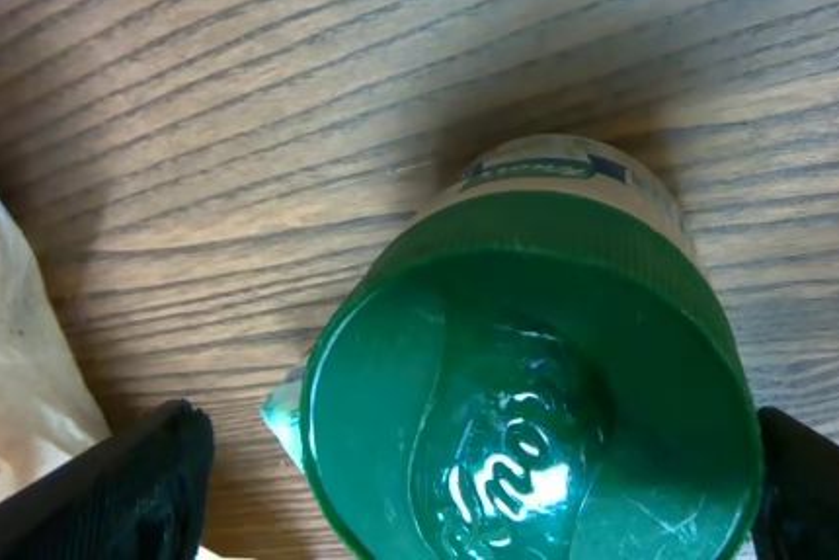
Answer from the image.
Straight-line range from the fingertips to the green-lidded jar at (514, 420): 0.010 metres.
